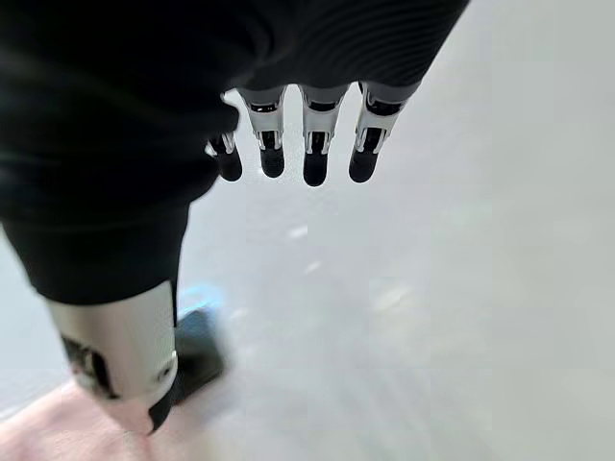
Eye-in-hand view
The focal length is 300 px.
Q: Is it the spot at pixel x=206, y=322 or the spot at pixel x=352, y=441 that's closer to the camera?
A: The spot at pixel x=352, y=441.
Q: please estimate depth for the spot at pixel x=112, y=314
[centimeters] Round it. Don't use digits.
A: Eight centimetres.
Q: Judging by depth only, is the spot at pixel x=391, y=234 nearer to the viewer than the spot at pixel x=275, y=49? Yes or no?
A: No.
Q: How much farther off is the spot at pixel x=599, y=79 than the spot at pixel x=141, y=264? [centimeters] Round it. Don't use digits.
A: Twenty-seven centimetres.
Q: How far is the spot at pixel x=112, y=314 to the spot at pixel x=352, y=441? [centimeters] Round it. Don't use digits.
A: Twenty-five centimetres.
